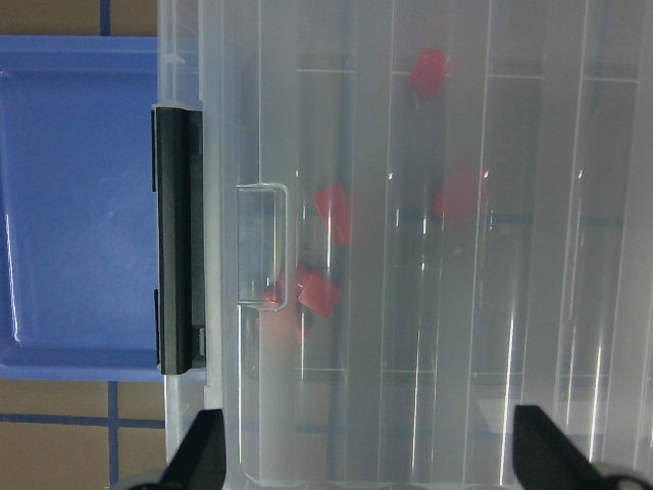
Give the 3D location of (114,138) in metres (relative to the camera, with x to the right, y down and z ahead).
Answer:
(-0.211, -0.107, 0.465)

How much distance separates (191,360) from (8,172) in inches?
12.68

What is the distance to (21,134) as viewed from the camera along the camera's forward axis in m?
0.46

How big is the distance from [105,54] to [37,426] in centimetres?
39.0

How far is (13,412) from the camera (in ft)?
1.65

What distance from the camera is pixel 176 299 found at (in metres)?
0.30

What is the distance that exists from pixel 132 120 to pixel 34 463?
38.4 centimetres

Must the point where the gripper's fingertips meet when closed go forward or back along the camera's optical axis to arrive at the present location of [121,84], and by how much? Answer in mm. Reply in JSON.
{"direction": "forward", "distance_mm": 298}

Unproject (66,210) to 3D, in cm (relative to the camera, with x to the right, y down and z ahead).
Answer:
(-26.3, -3.6, 47.4)

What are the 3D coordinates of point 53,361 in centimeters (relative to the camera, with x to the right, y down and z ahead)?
(-27.9, 11.6, 47.8)

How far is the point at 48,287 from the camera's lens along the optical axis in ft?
1.59

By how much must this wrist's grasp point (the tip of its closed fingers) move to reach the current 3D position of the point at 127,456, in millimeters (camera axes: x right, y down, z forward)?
(-230, 169, 349)

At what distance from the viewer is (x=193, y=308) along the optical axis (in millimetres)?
301

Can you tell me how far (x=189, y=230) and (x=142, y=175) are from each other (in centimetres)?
20.1

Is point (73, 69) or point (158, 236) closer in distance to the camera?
point (158, 236)

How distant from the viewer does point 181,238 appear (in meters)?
0.30

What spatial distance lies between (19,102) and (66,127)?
5.0 cm

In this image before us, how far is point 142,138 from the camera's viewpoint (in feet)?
1.52

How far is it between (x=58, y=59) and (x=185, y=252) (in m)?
0.28

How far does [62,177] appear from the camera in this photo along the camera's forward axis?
18.48 inches

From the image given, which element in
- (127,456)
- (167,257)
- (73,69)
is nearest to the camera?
(167,257)

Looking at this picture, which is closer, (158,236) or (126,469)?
(158,236)

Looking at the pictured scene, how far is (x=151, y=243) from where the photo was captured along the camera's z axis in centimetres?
46.8

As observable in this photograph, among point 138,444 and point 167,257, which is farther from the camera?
point 138,444

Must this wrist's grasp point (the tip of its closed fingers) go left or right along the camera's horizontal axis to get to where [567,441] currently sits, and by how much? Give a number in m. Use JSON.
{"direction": "right", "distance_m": 0.047}

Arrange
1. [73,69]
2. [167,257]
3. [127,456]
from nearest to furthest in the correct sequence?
[167,257], [73,69], [127,456]

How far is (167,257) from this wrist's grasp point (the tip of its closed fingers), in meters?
0.18
